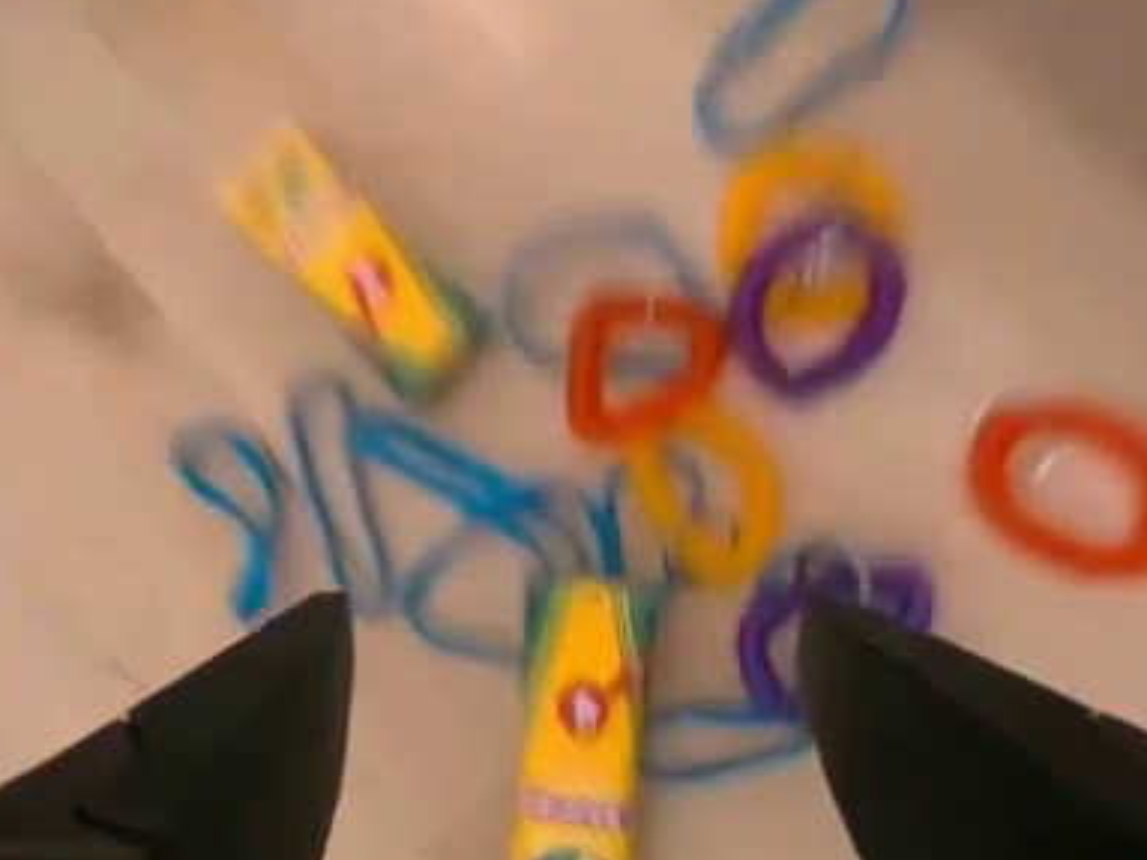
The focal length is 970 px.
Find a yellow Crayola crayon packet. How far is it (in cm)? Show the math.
Position in the image: (402, 310)
Opposite edges: (317, 299), (385, 231)
Size in the image = √((385 - 317)² + (299 - 231)²) = 96 px
Actual size ≈ 3.1 cm
Distance = focal length · actual size / size in the image = 970 · 3.1 / 96 = 31.3 cm
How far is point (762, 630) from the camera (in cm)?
28.1
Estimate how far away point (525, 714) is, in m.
0.292
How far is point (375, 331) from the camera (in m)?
0.308
